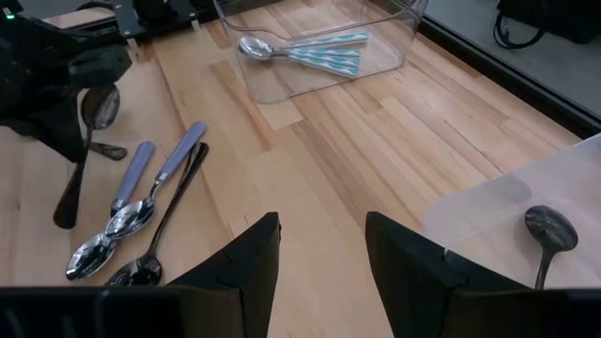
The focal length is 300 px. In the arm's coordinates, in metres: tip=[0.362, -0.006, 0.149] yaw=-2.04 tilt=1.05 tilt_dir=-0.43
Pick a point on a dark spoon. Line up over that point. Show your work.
Dark spoon: pixel (551, 229)
Where the gripper would land: (325, 328)
Gap right in the picture ≈ 0.200 m
Gap up in the picture ≈ 0.072 m
Picture right, in the arm's axes = (cos(yaw), sin(yaw)) = (cos(-2.04), sin(-2.04)) = (-0.452, -0.892)
Picture up, in the arm's axes = (-sin(yaw), cos(yaw)) = (0.892, -0.452)
Move = gap right · picture right + gap up · picture up = 0.200 · (-0.452, -0.892) + 0.072 · (0.892, -0.452) = (-0.026, -0.211) m
Goal = tip + move = (0.362, -0.006) + (-0.026, -0.211) = (0.336, -0.217) m
Distance to move = √((-0.026)² + (-0.211)²) = 0.213 m
Lined up to begin with (within 0.02 m)? 0.213 ≥ 0.02, so no
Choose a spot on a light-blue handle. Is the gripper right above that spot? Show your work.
Light-blue handle: pixel (351, 38)
Where the gripper would land: (325, 328)
Gap right in the picture ≈ 0.061 m
Gap up in the picture ≈ 0.400 m
Picture right, in the arm's axes = (cos(yaw), sin(yaw)) = (cos(-2.04), sin(-2.04)) = (-0.452, -0.892)
Picture up, in the arm's axes = (-sin(yaw), cos(yaw)) = (0.892, -0.452)
Move = gap right · picture right + gap up · picture up = 0.061 · (-0.452, -0.892) + 0.400 · (0.892, -0.452) = (0.329, -0.235) m
Goal = tip + move = (0.362, -0.006) + (0.329, -0.235) = (0.691, -0.241) m
Distance to move = √(0.329² + (-0.235)²) = 0.404 m
Lined up (within 0.02 m)? 0.404 ≥ 0.02, so no
